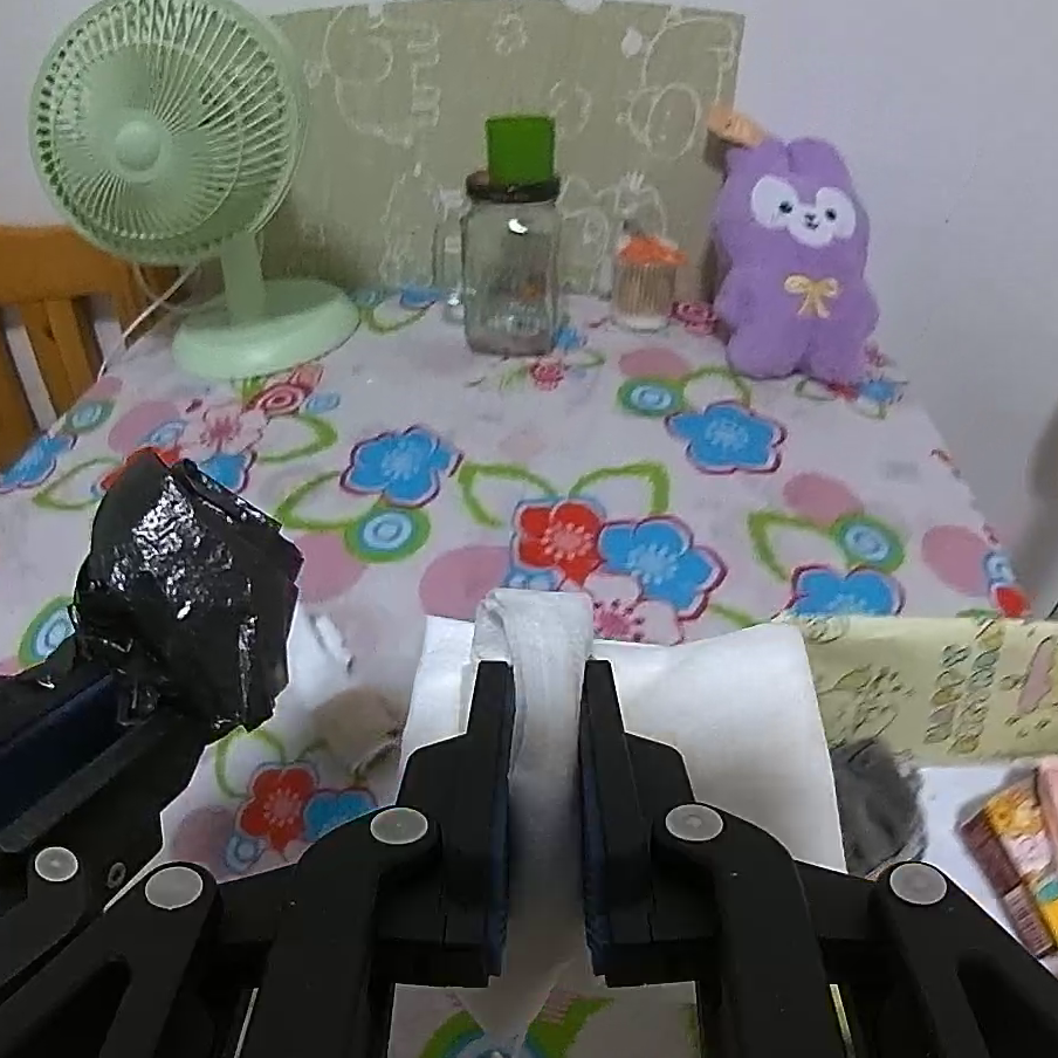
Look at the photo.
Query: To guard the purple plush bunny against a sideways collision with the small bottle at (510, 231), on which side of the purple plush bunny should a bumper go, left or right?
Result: left
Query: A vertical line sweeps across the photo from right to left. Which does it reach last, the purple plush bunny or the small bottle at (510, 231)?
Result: the small bottle
